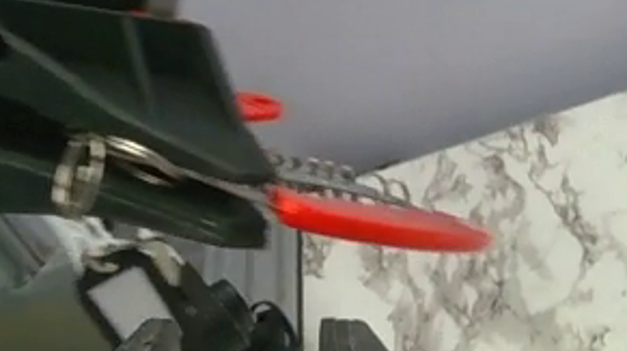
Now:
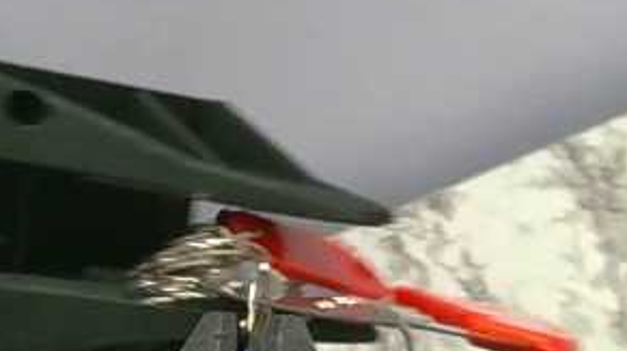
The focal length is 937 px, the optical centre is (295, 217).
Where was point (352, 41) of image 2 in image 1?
out of view
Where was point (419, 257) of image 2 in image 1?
[518, 178]
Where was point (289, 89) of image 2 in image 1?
[404, 2]
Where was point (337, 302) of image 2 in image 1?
moved
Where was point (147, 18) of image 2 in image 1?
out of view
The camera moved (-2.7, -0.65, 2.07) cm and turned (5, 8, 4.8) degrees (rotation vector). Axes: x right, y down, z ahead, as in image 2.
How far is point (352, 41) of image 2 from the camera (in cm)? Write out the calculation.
Same point in image 1: out of view, so can't triangulate
Depth by eye ~ 77.0 cm
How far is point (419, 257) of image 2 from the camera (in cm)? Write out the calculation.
Same point in image 1: (518, 178)
Lens distortion: small
With the camera's turn undone = (518, 178) rotated by (-5, -8, -4.8) degrees = (383, 247)
Parallax in x = 383 - 419 = -36 px
Pixels from centre = 383 - 295 = 88 px
Depth = (focal length * move right - pixels from centre * move ahead) / parallax = (937 * (-2.7) - 88 * 2.07) / (-36) = (-2529.9 - 182.16) / (-36) = -2712.06 / (-36) = 75.3 cm
